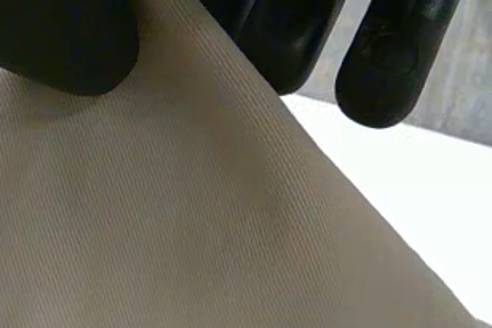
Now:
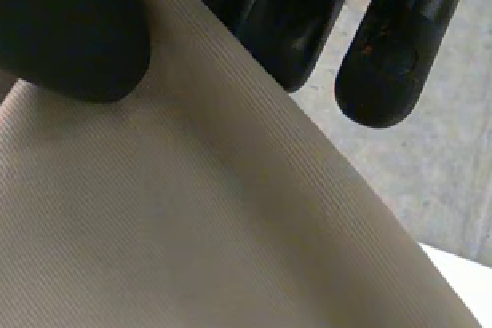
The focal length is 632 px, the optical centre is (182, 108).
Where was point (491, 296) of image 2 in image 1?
[455, 167]
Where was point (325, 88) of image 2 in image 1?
out of view
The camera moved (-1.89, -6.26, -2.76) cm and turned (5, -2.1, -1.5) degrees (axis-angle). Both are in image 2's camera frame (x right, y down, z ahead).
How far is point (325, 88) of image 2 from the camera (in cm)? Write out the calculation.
Match in image 1: out of view, so can't triangulate
Estimated depth ~ 64.3 cm
